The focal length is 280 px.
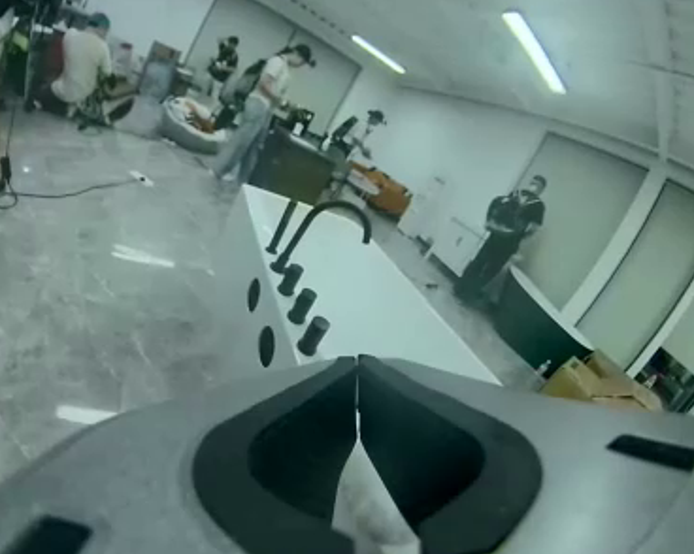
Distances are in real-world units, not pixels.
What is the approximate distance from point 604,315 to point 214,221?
13.325ft

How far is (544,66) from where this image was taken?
186.1 cm

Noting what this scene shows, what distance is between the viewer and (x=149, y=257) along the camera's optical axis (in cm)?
133.2

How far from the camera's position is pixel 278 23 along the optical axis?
415.1 cm

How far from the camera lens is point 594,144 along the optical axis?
2691 mm

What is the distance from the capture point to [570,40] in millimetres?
1620

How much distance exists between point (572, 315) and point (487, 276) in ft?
3.89

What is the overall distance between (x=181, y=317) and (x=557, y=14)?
3460mm

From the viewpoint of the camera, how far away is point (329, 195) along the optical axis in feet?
13.46

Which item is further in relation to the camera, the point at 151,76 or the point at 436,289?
the point at 151,76

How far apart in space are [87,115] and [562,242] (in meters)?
5.49

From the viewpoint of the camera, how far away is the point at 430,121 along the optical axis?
4695 millimetres

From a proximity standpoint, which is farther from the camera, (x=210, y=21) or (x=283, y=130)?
(x=210, y=21)

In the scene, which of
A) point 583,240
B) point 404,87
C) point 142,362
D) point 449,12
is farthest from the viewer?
point 404,87

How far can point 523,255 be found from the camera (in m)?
3.41

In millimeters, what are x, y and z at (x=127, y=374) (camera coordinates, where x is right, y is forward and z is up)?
(-753, 856, -369)

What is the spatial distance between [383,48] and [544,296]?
16.125 ft

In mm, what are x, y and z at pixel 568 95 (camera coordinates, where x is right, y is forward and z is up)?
(2686, 2423, 2034)

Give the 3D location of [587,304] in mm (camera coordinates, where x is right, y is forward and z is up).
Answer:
(2753, 2772, -433)

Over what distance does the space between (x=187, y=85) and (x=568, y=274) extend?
22.354 feet

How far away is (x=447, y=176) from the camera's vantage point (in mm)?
4372

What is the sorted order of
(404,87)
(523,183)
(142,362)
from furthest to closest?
1. (404,87)
2. (523,183)
3. (142,362)

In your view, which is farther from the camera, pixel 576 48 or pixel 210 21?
pixel 210 21
